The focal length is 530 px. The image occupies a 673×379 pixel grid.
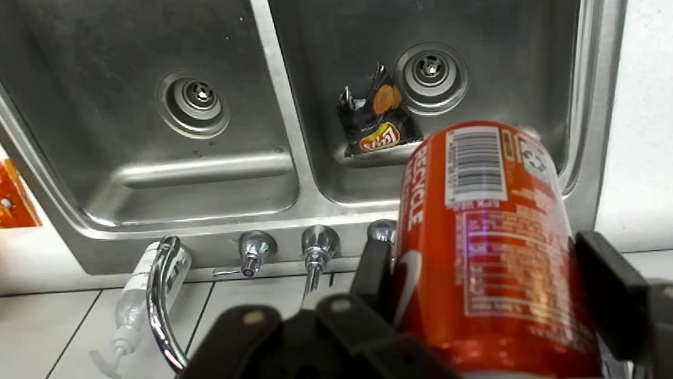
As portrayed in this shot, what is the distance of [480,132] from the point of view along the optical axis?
0.554ft

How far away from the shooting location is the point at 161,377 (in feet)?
2.533

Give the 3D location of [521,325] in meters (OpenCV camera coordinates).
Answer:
(0.042, 0.031, 0.116)

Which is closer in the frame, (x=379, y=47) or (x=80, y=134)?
(x=379, y=47)

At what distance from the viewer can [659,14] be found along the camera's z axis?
1.936ft

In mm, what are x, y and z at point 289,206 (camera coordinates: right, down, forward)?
(-70, 27, 823)

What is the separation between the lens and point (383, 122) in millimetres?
797

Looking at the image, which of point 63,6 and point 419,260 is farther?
point 63,6

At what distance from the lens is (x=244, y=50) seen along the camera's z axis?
815 millimetres

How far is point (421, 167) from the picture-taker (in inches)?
6.69

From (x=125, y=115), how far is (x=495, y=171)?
0.847m

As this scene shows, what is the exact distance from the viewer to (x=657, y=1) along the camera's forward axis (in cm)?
58.2

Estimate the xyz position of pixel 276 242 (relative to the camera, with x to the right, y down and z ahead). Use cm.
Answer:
(-9.3, 8.4, 85.0)

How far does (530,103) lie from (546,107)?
3.1cm

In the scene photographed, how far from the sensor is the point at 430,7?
0.744m

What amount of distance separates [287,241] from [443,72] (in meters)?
0.356

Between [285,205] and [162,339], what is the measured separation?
339 mm

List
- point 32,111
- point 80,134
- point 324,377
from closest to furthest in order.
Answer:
point 324,377 → point 32,111 → point 80,134

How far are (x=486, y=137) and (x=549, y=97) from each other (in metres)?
0.648

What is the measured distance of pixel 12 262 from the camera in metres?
0.938

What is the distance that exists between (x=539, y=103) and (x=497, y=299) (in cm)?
73.0

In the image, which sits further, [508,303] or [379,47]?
[379,47]

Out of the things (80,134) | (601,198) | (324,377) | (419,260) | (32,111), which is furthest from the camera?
(80,134)
